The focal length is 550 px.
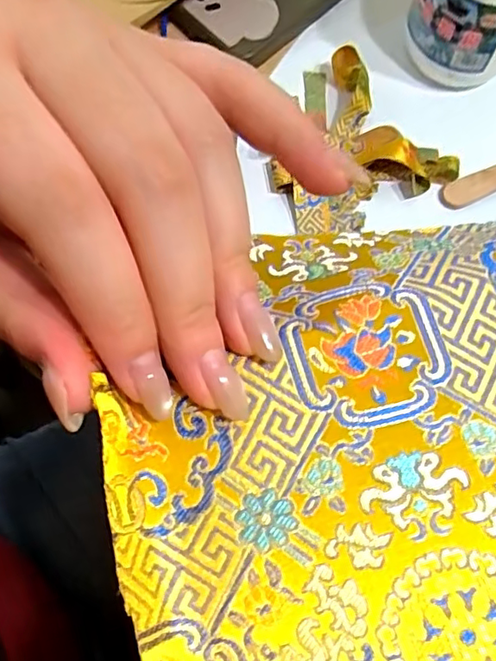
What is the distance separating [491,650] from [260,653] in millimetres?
56

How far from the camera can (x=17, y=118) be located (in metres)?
0.12

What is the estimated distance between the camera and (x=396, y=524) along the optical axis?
13.4cm

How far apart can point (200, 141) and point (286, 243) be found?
5.7 cm

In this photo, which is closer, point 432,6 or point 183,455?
point 183,455

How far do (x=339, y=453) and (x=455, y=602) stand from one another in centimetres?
4.6

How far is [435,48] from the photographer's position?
406 millimetres

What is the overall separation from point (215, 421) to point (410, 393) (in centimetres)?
5.3

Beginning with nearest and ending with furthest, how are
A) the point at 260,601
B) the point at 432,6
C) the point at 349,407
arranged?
the point at 260,601, the point at 349,407, the point at 432,6

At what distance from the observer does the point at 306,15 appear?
44.8cm

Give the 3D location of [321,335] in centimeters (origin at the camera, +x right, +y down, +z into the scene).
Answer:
(2.0, 0.3, 15.4)

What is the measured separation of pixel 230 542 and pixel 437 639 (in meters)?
0.06

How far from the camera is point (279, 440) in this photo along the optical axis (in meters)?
0.14

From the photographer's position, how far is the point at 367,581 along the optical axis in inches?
5.03

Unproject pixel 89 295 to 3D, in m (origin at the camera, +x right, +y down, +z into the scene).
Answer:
(-0.035, -0.006, 0.123)

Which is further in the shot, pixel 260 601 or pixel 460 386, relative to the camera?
pixel 460 386

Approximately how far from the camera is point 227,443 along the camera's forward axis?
0.460ft

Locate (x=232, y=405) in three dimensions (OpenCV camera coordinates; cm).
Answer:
(-0.4, 2.0, 14.0)

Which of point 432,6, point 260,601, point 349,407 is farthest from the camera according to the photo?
point 432,6

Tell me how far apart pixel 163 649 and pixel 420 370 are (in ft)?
0.32

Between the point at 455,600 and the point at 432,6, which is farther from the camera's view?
the point at 432,6

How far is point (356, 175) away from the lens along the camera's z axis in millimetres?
156

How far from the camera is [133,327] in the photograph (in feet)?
0.42
